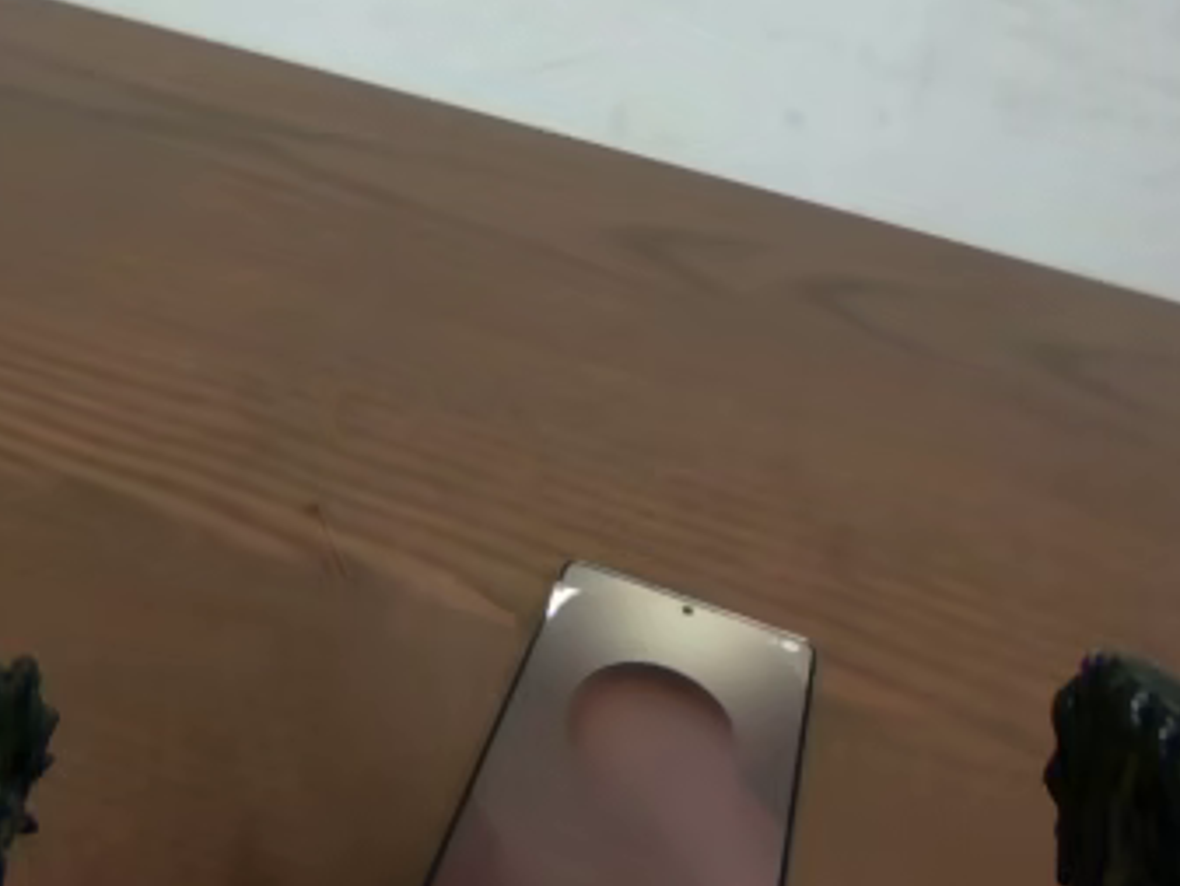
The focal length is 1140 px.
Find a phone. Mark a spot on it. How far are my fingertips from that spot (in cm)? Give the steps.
Where the fingertips would meet: at (541, 718), depth ≈ 9.5 cm
Phone: at (618, 842), depth ≈ 27.1 cm
Forward = object depth - fingertip depth = 27.1 - 9.5 = 17.6 cm
Right of the fingertips ≈ 1.7 cm
Down from the fingertips ≈ 9.2 cm
Distance = √(forward² + right² + down²) = √(17.6² + 1.7² + 9.2²) = 19.9 cm
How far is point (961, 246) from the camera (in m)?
0.609
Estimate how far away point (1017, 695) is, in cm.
33.9
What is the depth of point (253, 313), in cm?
42.4
